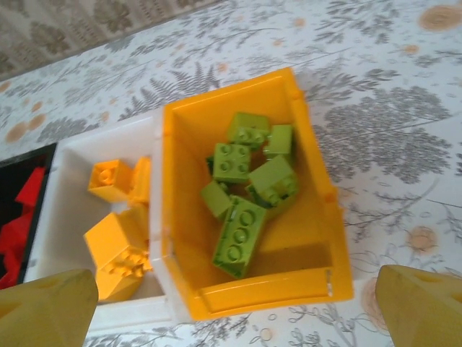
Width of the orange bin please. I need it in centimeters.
12.1 cm
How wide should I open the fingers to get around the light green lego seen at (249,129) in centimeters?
3.6 cm
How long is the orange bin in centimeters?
17.9 cm
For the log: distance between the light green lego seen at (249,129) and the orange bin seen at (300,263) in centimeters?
12.5 cm
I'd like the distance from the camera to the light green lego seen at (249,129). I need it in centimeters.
26.0 cm
